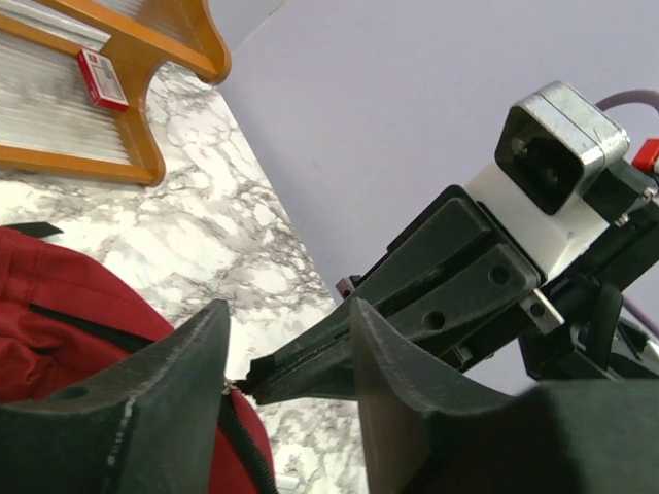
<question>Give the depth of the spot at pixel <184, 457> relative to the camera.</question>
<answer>92 millimetres</answer>
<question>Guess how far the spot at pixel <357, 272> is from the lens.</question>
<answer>774 millimetres</answer>
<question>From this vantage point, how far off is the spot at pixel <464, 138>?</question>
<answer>681 millimetres</answer>
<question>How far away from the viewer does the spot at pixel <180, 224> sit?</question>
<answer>534 millimetres</answer>
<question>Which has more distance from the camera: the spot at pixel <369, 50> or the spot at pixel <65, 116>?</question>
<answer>The spot at pixel <369, 50></answer>
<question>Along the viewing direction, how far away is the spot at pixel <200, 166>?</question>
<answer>628 millimetres</answer>
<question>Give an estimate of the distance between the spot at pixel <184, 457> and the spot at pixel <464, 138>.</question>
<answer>667 millimetres</answer>
